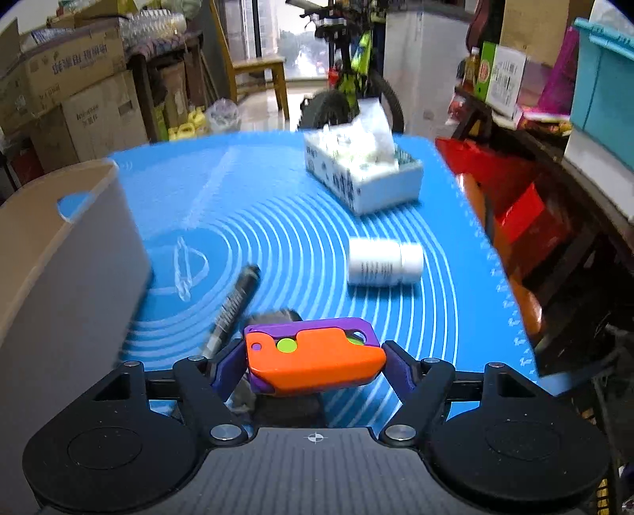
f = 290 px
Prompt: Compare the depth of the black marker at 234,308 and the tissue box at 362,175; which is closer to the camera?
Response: The black marker

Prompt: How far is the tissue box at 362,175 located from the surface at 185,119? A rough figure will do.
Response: 152 centimetres

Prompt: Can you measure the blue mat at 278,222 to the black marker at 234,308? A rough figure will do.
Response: 12 centimetres

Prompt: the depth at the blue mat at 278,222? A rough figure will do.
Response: 32 centimetres

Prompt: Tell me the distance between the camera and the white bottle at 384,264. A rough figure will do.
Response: 23 centimetres

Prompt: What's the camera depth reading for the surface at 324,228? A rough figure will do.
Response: 31 centimetres

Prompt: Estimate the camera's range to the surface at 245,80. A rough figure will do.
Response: 178 centimetres

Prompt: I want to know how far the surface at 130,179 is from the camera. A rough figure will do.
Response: 41 centimetres

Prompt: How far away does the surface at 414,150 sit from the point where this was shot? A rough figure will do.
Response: 44 centimetres

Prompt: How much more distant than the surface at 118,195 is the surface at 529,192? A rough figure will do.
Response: 40 centimetres

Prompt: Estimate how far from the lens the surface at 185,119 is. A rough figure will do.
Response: 135 centimetres

